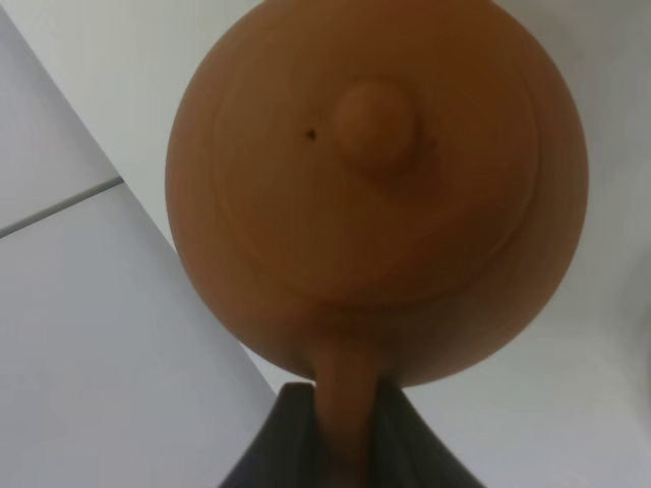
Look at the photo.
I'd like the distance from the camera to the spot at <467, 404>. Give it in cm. 21.6 centimetres from the camera.
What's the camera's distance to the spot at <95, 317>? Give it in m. Maybe 0.319 metres.
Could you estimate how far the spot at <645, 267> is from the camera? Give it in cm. It's about 16.2 centimetres away.
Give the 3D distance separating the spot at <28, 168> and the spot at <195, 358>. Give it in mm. The distance is about 130 millimetres.
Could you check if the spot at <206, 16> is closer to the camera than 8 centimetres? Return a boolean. False
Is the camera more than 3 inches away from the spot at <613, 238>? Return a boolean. True
